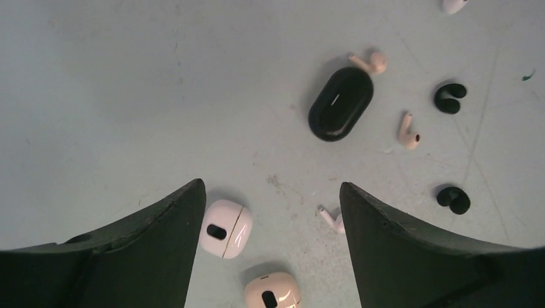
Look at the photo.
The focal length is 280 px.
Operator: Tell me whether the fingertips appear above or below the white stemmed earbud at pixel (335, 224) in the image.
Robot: The fingertips appear above the white stemmed earbud at pixel (335, 224) in the image.
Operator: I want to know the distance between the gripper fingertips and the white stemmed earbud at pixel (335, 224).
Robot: I estimate 13.6 cm.
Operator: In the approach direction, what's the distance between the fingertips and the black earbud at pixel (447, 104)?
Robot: Something like 10.0 cm.
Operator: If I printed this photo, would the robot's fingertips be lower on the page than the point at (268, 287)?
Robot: No.
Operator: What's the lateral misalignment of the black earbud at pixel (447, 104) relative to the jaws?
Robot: Around 15.1 cm to the right.
